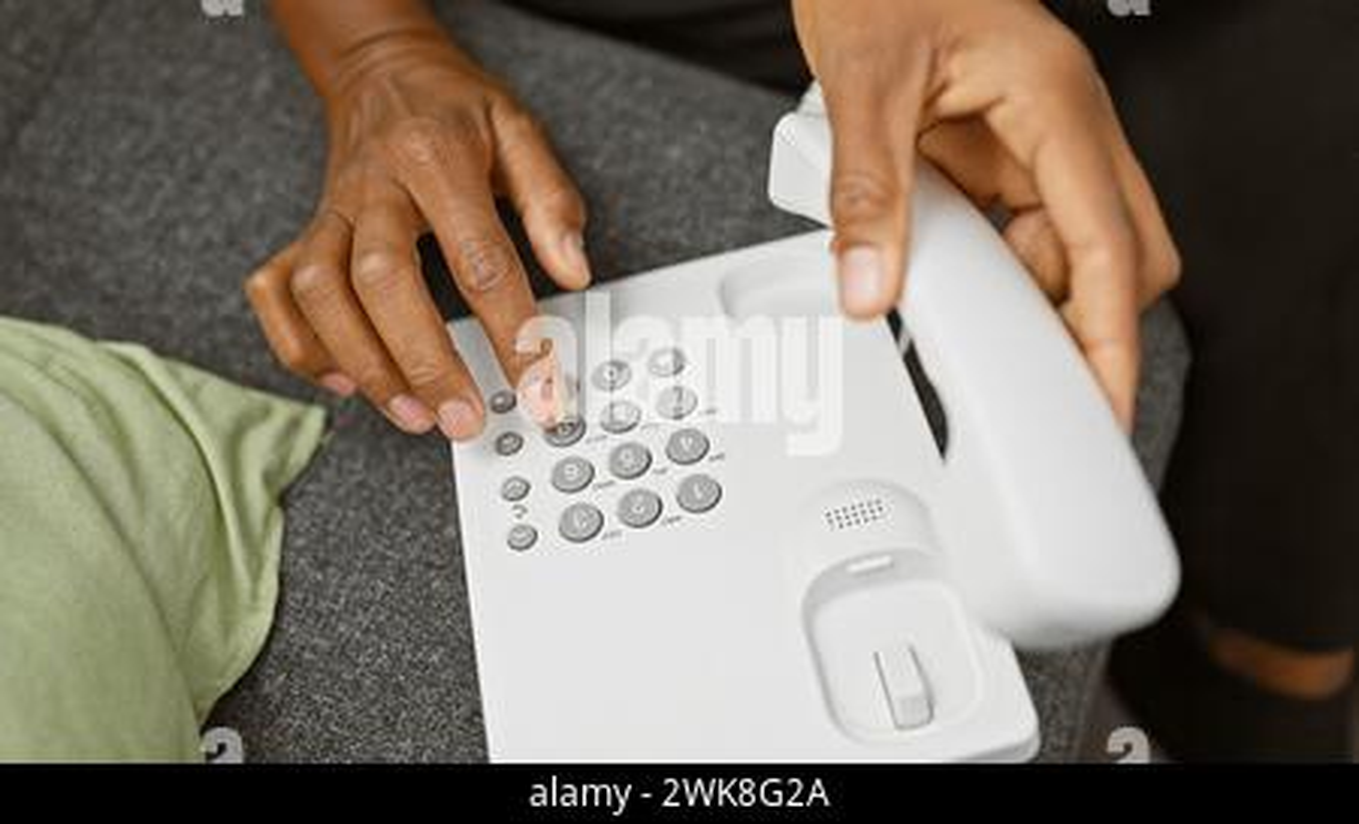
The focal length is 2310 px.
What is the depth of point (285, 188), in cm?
84.7
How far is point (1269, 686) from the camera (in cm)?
96.0
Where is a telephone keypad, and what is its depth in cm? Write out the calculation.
Location: (620, 457)
Endpoints: (505, 502), (711, 412)
Apparent size = √((711 - 505)² + (502 - 412)²) = 225 px
Real size ≈ 6.8 cm
Distance = focal length · real size / apparent size = 2310 · 6.8 / 225 = 69.8 cm
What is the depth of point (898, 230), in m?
0.630
